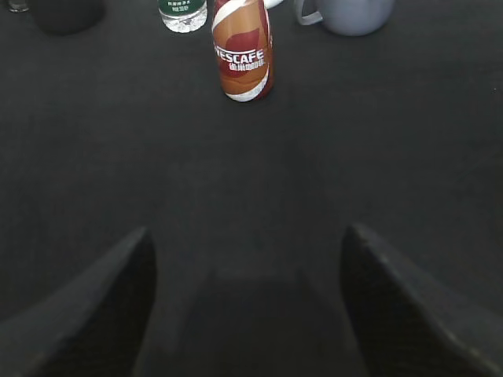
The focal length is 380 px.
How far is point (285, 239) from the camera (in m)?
0.273
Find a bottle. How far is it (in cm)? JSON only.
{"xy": [243, 51], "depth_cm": 31.4}
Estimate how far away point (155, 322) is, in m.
0.248
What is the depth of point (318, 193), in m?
0.294
